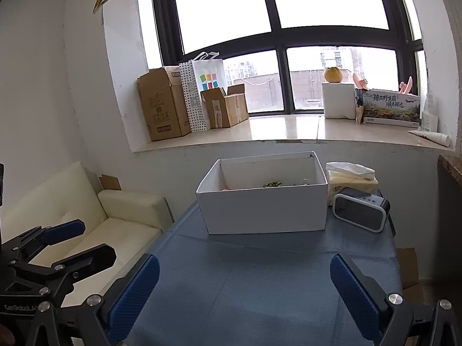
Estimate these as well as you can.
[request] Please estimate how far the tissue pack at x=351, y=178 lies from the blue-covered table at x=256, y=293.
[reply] 356 mm
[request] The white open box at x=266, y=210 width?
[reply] 279 mm
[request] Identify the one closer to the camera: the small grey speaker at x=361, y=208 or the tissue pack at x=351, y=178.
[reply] The small grey speaker
